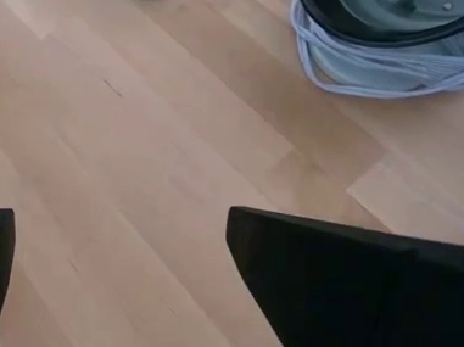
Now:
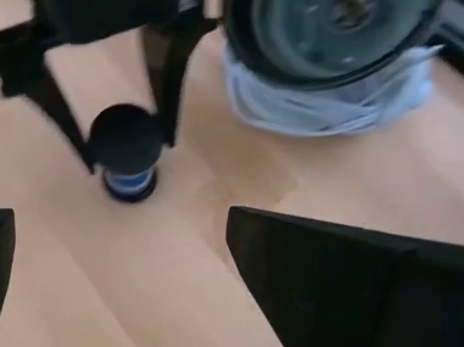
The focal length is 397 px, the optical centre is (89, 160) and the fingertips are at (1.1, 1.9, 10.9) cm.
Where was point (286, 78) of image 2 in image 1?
[368, 33]
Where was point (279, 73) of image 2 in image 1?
[360, 27]
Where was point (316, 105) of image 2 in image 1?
[406, 62]
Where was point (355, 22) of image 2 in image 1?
out of view
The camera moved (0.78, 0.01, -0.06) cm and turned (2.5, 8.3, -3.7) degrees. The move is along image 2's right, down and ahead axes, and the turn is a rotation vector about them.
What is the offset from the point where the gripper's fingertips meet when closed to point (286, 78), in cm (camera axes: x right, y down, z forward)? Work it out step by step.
In image 1: (368, 33)
Lens distortion: small
Corrected for the turn = (368, 33) rotated by (-2.5, -8.3, 3.7) degrees = (293, 76)
Shift in x = 293 - 286 = 7 px, too small to triangulate
Depth by eye ~ 23.0 cm
Right of the camera = (x - centre x) * depth / focal length = (286 - 89) * 23.0 / 397 = 11.4 cm
Down from the camera = (y - centre y) * depth / focal length = (78 - 160) * 23.0 / 397 = -4.8 cm
Offset = (right, down, depth) - fingertips = (11.4, -4.8, 23.0) - (1.1, 1.9, 10.9) = (10.3, -6.7, 12.1) cm
Would the fingertips close on that exact spot? no
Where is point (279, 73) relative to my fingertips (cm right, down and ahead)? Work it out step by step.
In image 1: (360, 27)
Lens distortion: small, but the shift is too small to rely on once the turn is undone
Depth by eye ~ 23.5 cm
Right of the camera = (x - centre x) * depth / focal length = (279 - 89) * 23.5 / 397 = 11.2 cm
Down from the camera = (y - centre y) * depth / focal length = (73 - 160) * 23.5 / 397 = -5.1 cm
Offset = (right, down, depth) - fingertips = (11.2, -5.1, 23.5) - (1.1, 1.9, 10.9) = (10.1, -7.0, 12.6) cm
Would the fingertips close on that exact spot? no
